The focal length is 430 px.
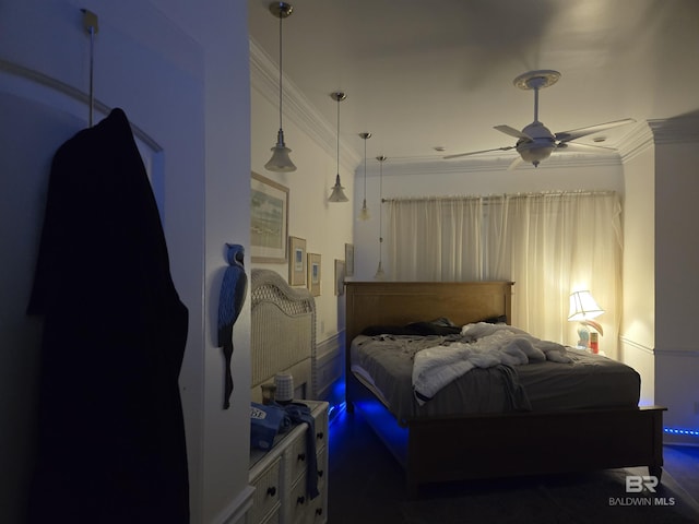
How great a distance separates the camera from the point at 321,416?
2295 mm

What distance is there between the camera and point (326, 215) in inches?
165

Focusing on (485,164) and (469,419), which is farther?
(485,164)

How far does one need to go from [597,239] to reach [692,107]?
1.61m

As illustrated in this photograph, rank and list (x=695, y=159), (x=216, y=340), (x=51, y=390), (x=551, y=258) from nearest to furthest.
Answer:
(x=51, y=390) < (x=216, y=340) < (x=695, y=159) < (x=551, y=258)

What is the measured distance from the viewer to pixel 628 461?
2.96m

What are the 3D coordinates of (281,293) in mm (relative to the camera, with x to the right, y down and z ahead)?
(-454, 207, 2881)

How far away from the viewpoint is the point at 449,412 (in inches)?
109

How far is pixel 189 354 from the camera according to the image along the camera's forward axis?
1.02 m

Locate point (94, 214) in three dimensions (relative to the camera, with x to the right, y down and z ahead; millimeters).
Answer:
(-420, -78, 713)

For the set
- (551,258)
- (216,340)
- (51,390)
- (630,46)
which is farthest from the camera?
(551,258)

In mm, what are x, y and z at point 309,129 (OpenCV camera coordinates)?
(-334, -1113, 3633)

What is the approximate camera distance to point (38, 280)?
654 millimetres

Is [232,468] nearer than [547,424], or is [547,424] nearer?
[232,468]

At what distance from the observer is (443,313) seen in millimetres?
4801

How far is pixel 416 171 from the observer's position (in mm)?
5254

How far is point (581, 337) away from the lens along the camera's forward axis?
4.55 meters

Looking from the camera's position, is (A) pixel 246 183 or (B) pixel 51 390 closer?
(B) pixel 51 390

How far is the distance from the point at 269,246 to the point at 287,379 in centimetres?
100

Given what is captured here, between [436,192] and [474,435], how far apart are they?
3.15m

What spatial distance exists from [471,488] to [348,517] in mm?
894

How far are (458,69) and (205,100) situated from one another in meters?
2.14

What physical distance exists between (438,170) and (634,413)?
10.6ft
